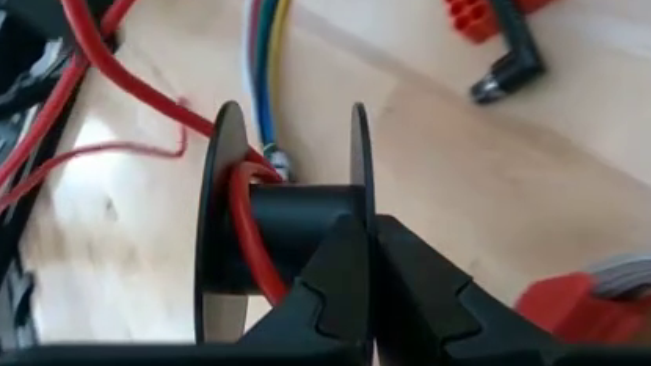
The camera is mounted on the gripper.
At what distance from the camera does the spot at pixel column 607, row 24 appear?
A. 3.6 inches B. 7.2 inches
B
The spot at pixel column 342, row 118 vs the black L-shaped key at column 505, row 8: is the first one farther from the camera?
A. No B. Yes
B
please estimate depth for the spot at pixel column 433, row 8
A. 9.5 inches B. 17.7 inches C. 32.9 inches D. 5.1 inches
A
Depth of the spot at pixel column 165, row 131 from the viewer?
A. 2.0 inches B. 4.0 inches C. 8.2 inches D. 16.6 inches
D
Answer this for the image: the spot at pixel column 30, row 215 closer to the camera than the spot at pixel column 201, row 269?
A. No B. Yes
A
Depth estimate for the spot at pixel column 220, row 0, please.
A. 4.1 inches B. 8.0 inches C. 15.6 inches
C
